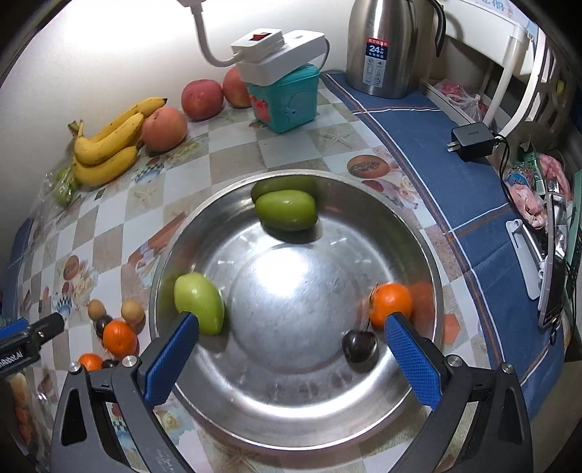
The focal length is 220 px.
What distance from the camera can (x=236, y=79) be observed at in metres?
0.262

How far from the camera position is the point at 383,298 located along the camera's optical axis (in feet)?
0.478

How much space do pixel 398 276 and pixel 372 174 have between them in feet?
0.397

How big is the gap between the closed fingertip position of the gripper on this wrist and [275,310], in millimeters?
54

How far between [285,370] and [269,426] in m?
0.050

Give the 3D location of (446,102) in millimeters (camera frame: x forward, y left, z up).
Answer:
(314, -342, 321)

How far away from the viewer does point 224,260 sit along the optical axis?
19.9cm

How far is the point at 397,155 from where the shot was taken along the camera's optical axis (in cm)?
24.2

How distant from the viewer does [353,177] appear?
0.748 feet

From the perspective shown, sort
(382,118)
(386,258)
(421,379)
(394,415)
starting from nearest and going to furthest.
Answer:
1. (421,379)
2. (394,415)
3. (386,258)
4. (382,118)

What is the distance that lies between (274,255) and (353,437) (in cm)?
16.2

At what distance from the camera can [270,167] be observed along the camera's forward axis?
241mm

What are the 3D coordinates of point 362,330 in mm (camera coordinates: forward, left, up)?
(154, -55, -61)

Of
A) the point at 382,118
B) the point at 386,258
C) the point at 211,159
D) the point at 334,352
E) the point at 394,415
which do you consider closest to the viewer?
the point at 394,415

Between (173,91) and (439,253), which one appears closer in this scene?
(439,253)

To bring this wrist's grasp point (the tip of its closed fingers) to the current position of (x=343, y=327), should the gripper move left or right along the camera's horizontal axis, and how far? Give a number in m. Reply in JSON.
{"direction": "right", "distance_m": 0.042}

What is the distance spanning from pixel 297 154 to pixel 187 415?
11.78 inches

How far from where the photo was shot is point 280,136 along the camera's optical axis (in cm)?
26.6

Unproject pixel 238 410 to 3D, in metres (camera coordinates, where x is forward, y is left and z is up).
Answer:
(0.138, 0.040, -0.125)

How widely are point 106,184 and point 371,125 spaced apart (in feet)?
1.419

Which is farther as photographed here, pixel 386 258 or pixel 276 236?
pixel 276 236

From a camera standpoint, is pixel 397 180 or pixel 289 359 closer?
pixel 289 359

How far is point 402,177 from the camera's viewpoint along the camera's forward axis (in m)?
0.224

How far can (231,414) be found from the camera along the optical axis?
13.1 centimetres

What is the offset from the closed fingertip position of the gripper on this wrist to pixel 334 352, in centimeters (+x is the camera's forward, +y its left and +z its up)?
(3.3, -3.5, -4.5)

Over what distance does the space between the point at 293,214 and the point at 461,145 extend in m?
0.270

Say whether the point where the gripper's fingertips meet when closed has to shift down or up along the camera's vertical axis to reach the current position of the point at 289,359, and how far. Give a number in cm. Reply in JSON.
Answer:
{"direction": "down", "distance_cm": 5.0}
